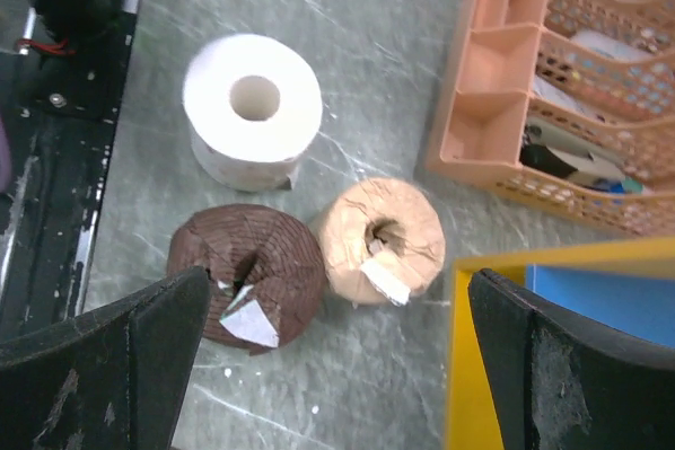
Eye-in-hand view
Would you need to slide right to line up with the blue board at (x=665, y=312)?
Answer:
Yes.
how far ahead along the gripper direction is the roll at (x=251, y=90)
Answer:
It's 235 millimetres.
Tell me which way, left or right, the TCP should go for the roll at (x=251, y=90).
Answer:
Left!
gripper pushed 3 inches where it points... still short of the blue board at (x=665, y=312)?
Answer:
Yes.
